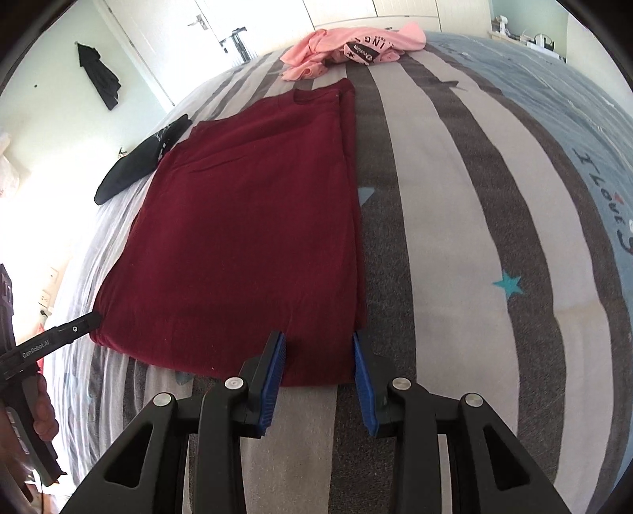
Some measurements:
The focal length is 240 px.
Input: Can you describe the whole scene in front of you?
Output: A dark red garment is laid out flat on a bed with a grey and white striped cover, with a black item and a pink garment lying further back. Your two blue-tipped gripper fingers are in the foreground, and another black tool is held by a hand at the left. White doors and pale walls are in the background.
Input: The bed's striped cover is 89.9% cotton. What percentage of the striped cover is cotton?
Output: 89.9%
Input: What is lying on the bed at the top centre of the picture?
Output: A crumpled pink garment
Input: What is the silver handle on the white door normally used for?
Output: It is used to open and close the door.
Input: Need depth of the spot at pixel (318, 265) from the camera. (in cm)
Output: 14 centimeters
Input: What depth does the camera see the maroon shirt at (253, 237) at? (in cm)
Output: 17 centimeters
